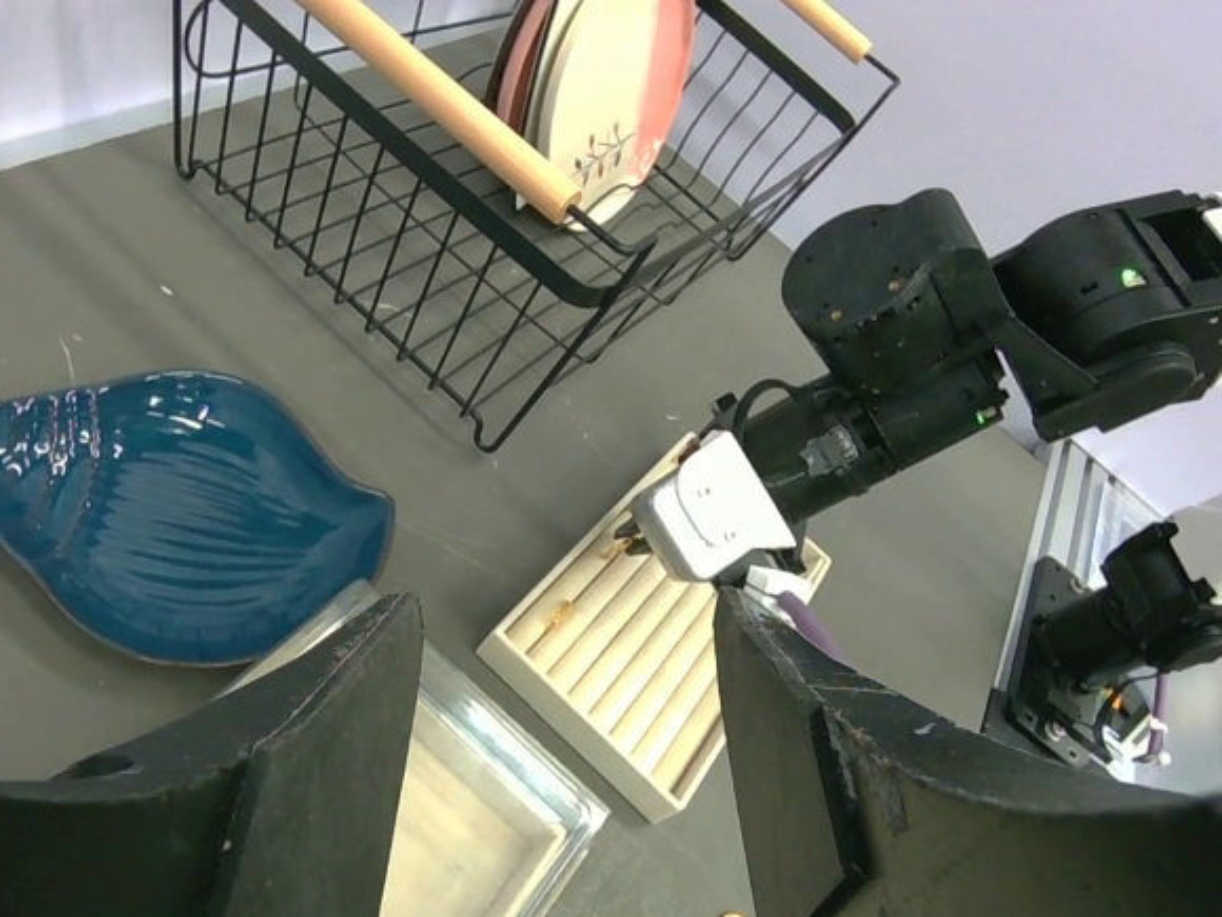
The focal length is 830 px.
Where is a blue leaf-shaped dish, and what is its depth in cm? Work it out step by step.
Location: (165, 500)
Opposite edges: (48, 591), (252, 384)
Size in pixels = √((252 - 48)² + (591 - 384)²) = 291 px
True size ≈ 14.5 cm
Distance from the camera = focal length · true size / size in pixels = 830 · 14.5 / 291 = 41.4 cm
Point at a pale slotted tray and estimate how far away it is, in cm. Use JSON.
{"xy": [605, 648], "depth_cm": 46.8}
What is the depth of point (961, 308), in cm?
31.3
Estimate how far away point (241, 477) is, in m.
0.424
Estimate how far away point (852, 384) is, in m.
0.348
